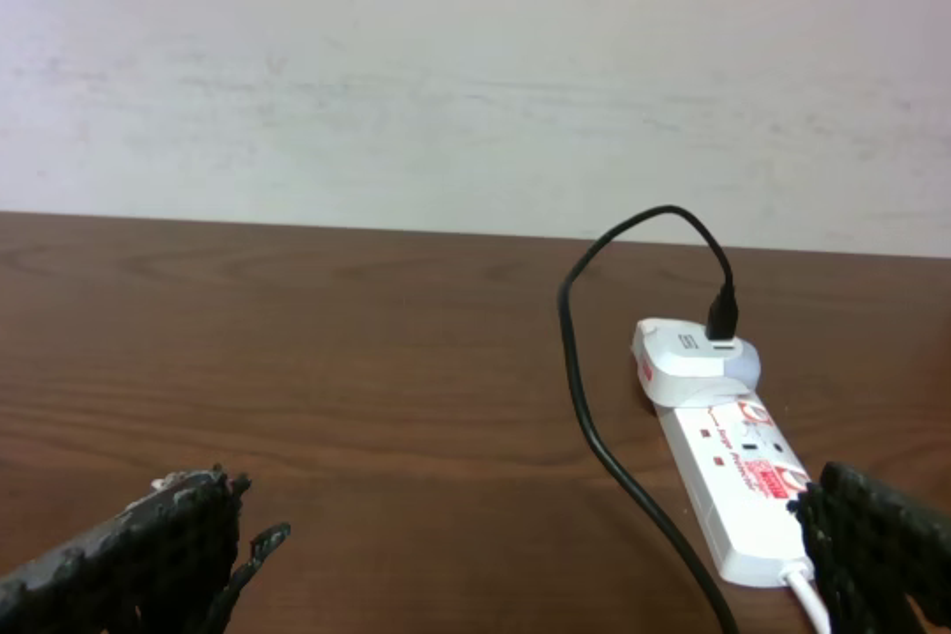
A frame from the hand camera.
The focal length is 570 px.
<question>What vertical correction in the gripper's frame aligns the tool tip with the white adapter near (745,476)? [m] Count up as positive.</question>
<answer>-0.135</answer>
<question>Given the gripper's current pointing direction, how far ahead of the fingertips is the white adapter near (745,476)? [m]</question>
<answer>0.172</answer>
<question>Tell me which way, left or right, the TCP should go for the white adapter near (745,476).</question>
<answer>right</answer>
